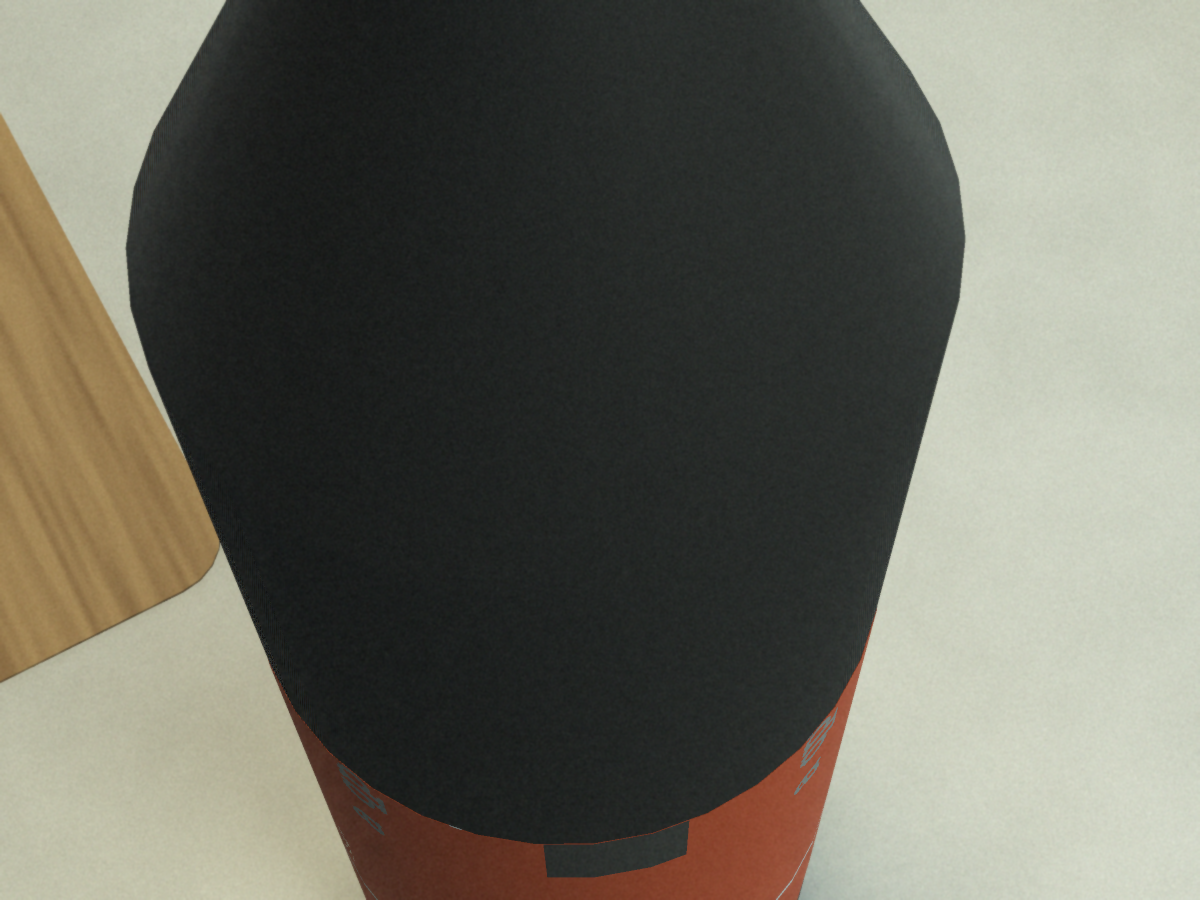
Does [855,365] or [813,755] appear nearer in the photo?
[855,365]

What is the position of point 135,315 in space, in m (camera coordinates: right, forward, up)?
(-0.047, 0.202, 0.014)

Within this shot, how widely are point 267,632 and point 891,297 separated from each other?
0.299ft

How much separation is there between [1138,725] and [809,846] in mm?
121

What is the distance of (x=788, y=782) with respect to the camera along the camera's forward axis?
270mm

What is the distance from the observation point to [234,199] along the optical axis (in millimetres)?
180

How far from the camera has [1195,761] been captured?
42.1 centimetres

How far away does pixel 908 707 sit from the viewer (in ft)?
1.405

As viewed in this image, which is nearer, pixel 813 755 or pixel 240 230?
pixel 240 230

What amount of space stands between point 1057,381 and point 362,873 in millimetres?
221

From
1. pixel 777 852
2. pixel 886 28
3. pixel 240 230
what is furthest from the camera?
pixel 886 28

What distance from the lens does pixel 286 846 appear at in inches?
16.33

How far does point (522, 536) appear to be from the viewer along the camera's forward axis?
18.3 cm

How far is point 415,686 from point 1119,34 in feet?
1.202

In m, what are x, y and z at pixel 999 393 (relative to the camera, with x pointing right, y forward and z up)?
(0.094, 0.466, 0.013)

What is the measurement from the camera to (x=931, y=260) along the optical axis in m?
0.196

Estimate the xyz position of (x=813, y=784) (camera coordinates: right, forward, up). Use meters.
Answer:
(0.031, 0.289, -0.049)

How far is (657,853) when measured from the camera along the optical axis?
26.4cm

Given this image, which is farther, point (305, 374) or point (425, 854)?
point (425, 854)

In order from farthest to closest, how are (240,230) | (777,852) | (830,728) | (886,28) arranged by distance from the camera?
(886,28) → (777,852) → (830,728) → (240,230)

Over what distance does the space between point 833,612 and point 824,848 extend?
0.201 m

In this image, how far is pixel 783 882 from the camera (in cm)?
32.6
